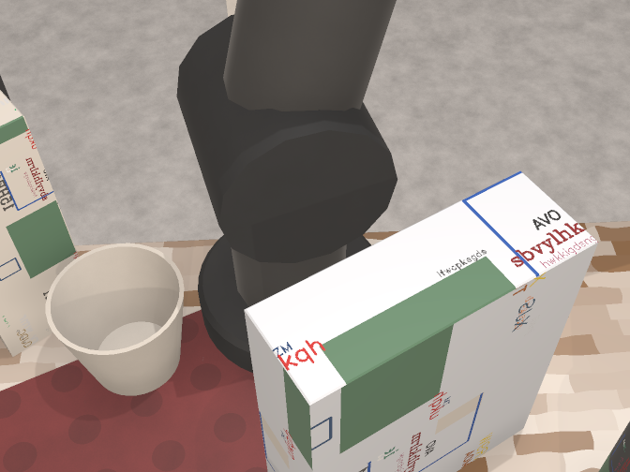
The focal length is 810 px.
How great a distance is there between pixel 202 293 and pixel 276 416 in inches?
7.39

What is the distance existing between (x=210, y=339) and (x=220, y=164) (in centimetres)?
20.2

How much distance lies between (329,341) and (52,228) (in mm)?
259

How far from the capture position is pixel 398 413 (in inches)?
15.66

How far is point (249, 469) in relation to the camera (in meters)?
0.53

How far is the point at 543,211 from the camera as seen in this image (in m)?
0.40

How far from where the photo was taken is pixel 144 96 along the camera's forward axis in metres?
2.17

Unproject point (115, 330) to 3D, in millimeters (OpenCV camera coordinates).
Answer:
(-146, 69, 594)

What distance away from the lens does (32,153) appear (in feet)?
1.60

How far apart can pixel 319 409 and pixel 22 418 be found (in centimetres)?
29.6

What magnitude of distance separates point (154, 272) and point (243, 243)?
0.430 ft

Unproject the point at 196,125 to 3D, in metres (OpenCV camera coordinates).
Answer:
(-0.067, -0.063, 0.461)

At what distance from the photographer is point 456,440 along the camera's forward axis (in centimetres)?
47.8

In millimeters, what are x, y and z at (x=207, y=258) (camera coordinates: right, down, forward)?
(-79, 16, 598)

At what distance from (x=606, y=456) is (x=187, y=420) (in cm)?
28.0

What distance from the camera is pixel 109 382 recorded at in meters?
0.54

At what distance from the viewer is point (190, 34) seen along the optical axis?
233.9cm

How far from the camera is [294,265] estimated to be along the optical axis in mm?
512
